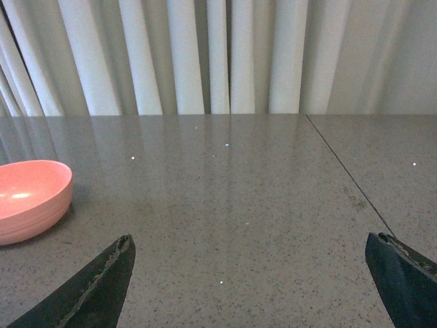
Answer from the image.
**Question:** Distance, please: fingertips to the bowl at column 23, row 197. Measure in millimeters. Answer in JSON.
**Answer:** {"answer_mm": 393}

